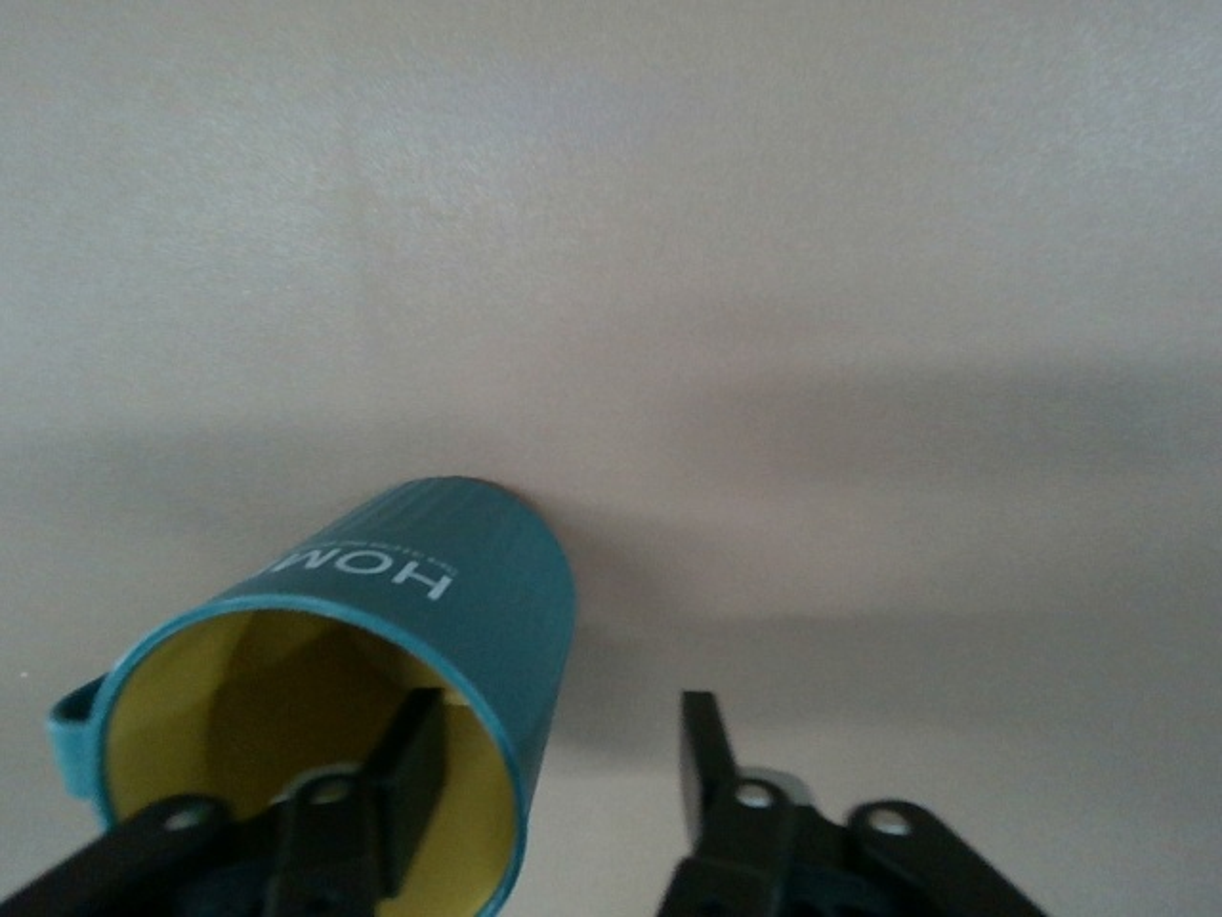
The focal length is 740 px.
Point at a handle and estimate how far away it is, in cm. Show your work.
Pixel: (69, 721)
Endpoints: (68, 791), (76, 690)
Size in the image = sqrt((76 - 68)**2 + (791 - 690)**2) = 101 px
True size ~ 2.0 cm
Depth = focal length * true size / size in the image = 740 * 2.0 / 101 = 14.7 cm
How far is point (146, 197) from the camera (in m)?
0.21
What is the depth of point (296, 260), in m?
0.21
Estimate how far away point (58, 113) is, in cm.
20.9
